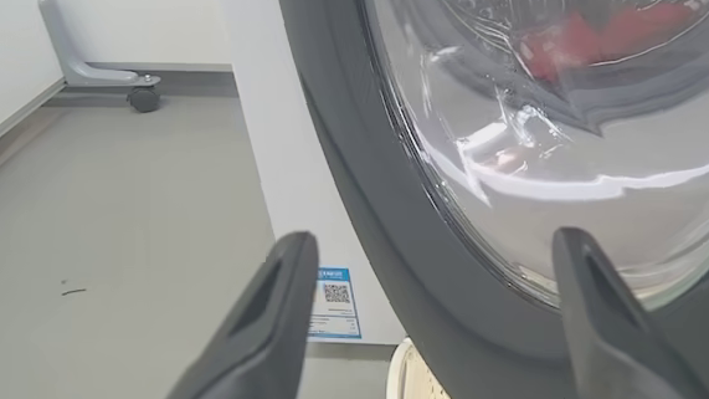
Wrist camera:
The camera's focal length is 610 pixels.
Does the gap between the lens and the spot at (271, 205) exceed 200 millimeters? Write 1 for yes and 0 for no.
1

What is the distance between the camera and the spot at (154, 45)? Answer in a sentence.
The spot at (154, 45) sits 1069 millimeters from the camera.

Between the spot at (194, 279) and the spot at (149, 6), which is nearer the lens? Answer in a sentence.
Looking at the spot at (149, 6) and the spot at (194, 279), what sits nearer the lens is the spot at (194, 279).

What's the straight distance from the spot at (140, 359) over to the spot at (149, 6)? Answer in a sentence.
A straight line from the spot at (140, 359) to the spot at (149, 6) would be 653 millimeters long.

How much is the distance from the spot at (194, 279) to the spot at (271, 205)? Answer in a sentence.
A straight line from the spot at (194, 279) to the spot at (271, 205) would be 166 millimeters long.

